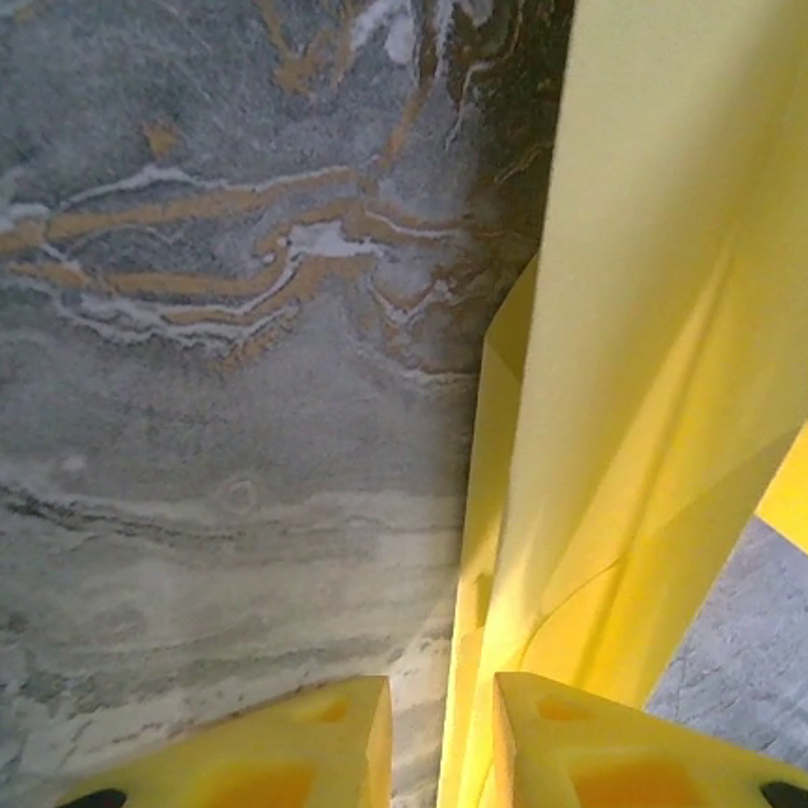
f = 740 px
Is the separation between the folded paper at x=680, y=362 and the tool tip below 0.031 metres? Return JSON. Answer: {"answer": false}
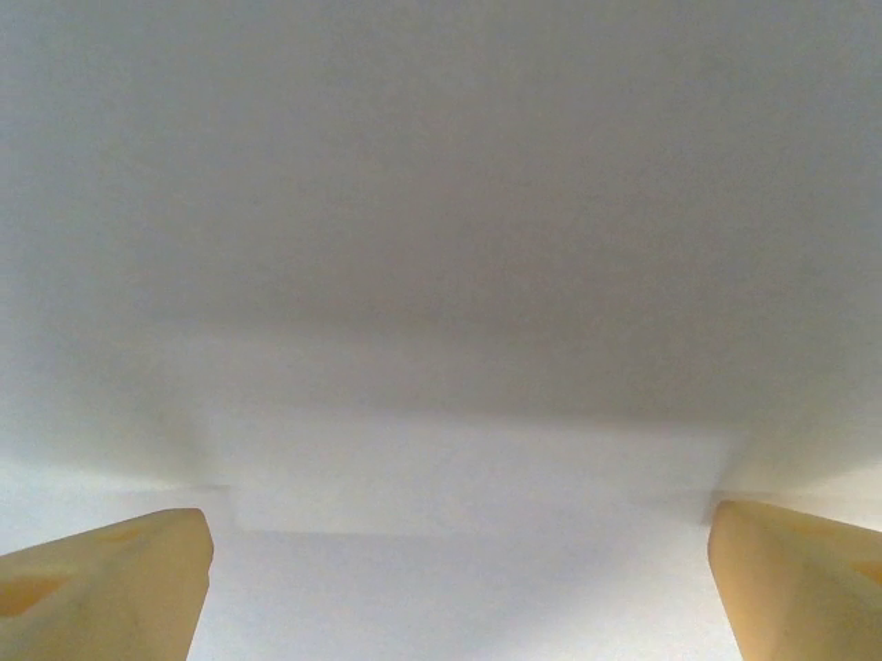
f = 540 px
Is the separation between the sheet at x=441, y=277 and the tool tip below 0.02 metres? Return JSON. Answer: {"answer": false}
